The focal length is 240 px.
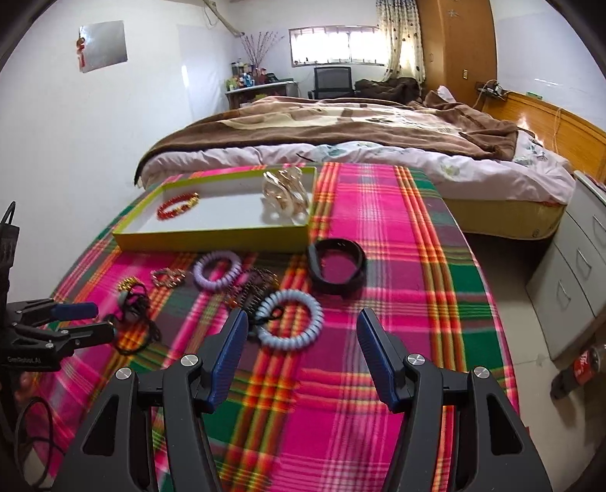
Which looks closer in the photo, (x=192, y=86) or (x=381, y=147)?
(x=381, y=147)

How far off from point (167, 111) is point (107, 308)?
1928mm

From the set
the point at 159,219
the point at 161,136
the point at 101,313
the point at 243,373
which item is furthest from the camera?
the point at 161,136

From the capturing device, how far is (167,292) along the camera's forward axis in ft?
0.687

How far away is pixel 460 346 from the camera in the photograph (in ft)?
0.461

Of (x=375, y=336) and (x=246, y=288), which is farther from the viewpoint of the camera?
(x=246, y=288)

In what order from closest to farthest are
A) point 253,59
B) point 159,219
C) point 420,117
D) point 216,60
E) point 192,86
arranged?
1. point 159,219
2. point 420,117
3. point 192,86
4. point 216,60
5. point 253,59

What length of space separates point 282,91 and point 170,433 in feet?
9.194

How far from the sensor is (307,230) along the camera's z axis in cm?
21.9

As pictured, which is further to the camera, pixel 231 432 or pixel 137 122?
pixel 137 122

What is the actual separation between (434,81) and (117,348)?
267.8 cm

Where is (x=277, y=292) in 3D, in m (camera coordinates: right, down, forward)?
(-0.021, 0.038, 0.191)

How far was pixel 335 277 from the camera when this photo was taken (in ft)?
0.687

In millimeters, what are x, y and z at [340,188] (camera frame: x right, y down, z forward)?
(56, -85, 342)

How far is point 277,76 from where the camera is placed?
2.310 metres

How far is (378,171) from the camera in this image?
38.7 cm

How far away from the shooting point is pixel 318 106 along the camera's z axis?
1.319 metres

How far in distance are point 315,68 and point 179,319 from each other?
9.523 ft

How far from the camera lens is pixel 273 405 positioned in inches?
4.98

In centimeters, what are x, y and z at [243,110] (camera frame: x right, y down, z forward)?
(-31.7, -73.3, 109.3)

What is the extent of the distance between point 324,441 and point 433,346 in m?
0.104

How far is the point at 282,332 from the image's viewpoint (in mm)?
170

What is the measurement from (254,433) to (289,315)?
0.314 feet
